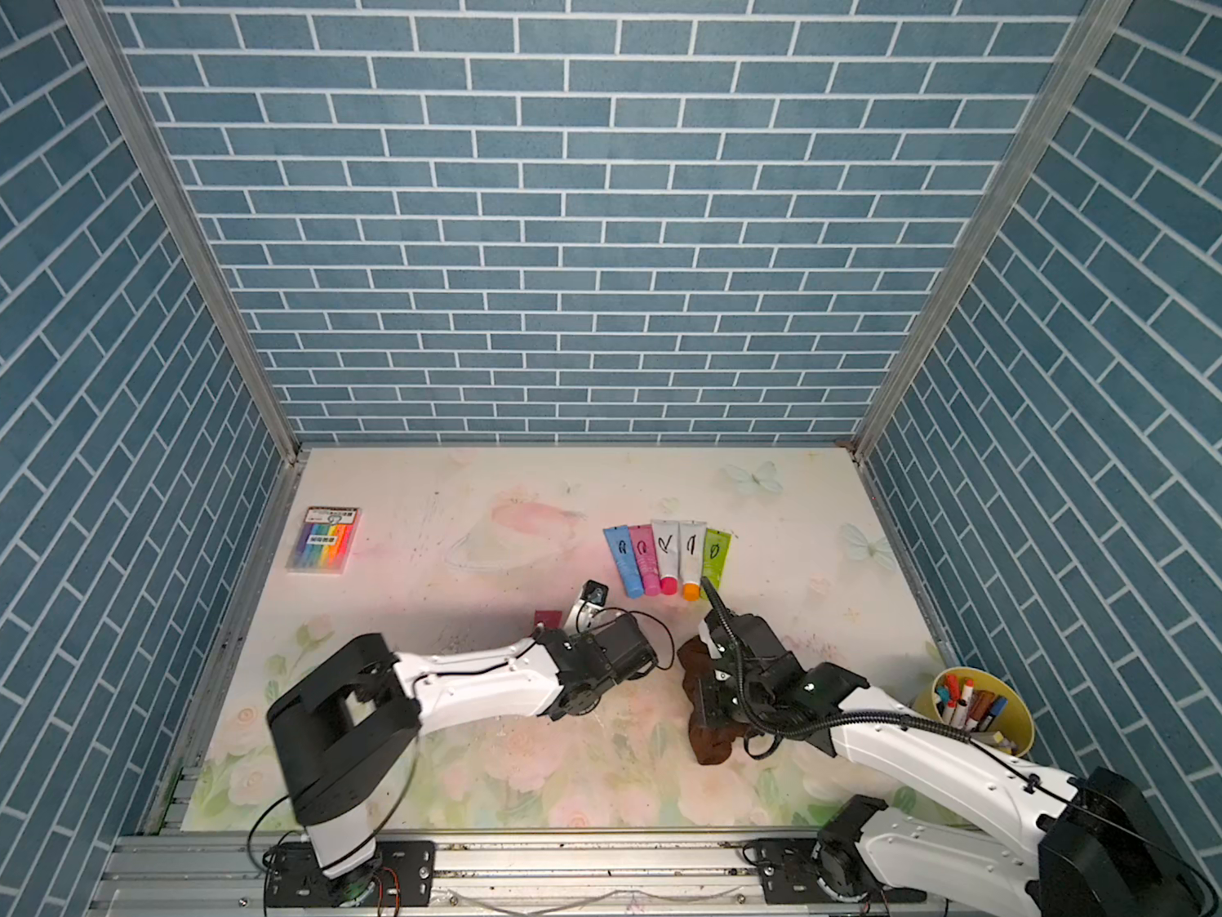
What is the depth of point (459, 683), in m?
0.515
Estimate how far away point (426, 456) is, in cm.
122.7
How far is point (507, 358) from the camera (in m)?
1.107
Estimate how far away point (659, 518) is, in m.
1.116
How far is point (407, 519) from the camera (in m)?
1.112
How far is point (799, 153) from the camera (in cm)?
83.8
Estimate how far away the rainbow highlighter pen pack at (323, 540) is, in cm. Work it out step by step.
Edges: (315, 573), (331, 506)
True size ≈ 12.5 cm
Size in the image = sqrt((331 - 315)^2 + (573 - 506)^2) = 69 px
Focal length ≈ 600 px
Distance = focal length * true size / size in the image = 600 * 12.5 / 69 = 108.7 cm
